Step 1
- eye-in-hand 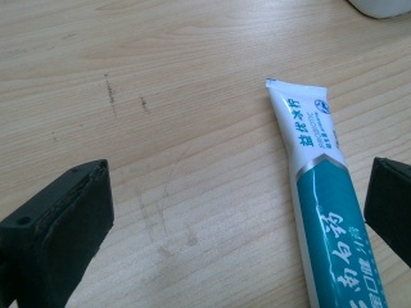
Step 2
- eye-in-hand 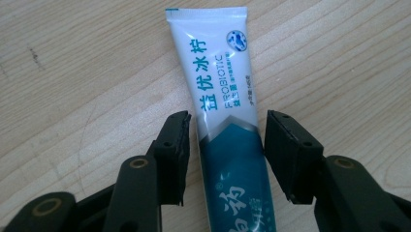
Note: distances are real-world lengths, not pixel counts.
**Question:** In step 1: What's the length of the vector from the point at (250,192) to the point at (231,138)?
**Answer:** 1.5 in

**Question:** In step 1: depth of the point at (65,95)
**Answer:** 8.1 in

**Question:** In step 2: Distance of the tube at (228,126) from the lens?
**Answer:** 3.5 in

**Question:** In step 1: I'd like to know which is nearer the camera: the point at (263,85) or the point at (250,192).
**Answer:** the point at (250,192)

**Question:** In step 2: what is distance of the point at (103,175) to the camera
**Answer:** 5.0 in

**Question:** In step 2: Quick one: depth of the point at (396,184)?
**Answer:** 4.8 in

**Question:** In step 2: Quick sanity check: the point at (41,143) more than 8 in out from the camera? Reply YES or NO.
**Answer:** NO

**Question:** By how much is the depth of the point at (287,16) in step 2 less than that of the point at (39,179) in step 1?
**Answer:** 1.9 in

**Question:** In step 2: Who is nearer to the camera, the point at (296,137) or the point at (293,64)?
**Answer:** the point at (296,137)

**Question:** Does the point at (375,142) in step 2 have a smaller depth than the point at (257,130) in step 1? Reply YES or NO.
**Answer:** YES

